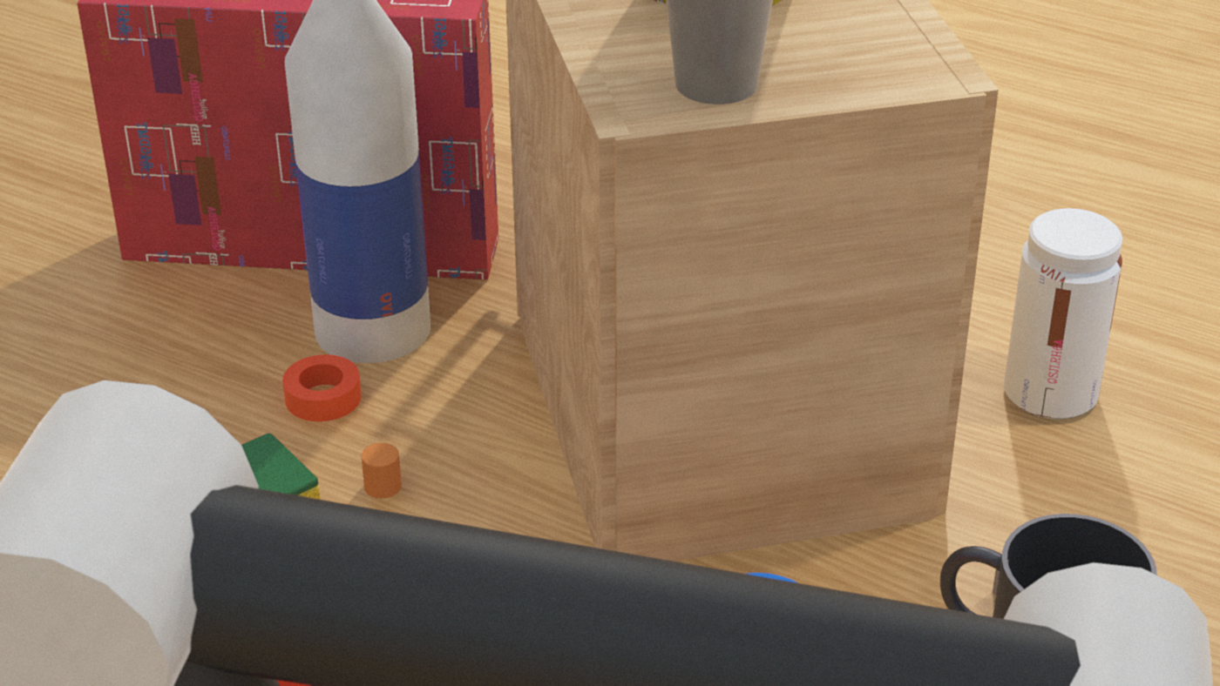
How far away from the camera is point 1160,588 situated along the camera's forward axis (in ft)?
2.539

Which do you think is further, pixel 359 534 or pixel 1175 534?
pixel 1175 534

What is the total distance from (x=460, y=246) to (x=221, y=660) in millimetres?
933

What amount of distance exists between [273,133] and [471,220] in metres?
0.164

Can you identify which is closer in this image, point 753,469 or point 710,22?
point 710,22

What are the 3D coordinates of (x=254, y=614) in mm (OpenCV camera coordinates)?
(-115, 88, 659)

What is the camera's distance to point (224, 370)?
150.8cm

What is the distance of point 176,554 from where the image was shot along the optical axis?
0.648 meters

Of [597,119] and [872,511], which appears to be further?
[872,511]

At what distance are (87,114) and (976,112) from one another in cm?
93.0

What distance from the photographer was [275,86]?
151.6 centimetres

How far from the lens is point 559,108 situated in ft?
4.109

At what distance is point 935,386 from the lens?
1.302 m

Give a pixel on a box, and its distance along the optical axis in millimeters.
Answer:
[233, 133], 1544 millimeters

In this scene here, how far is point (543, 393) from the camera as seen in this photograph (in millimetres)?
1482

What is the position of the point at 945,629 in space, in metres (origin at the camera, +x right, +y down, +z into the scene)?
(0.121, 0.103, 0.733)

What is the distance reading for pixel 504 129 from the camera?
5.876ft

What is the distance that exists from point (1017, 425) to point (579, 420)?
33.1 centimetres
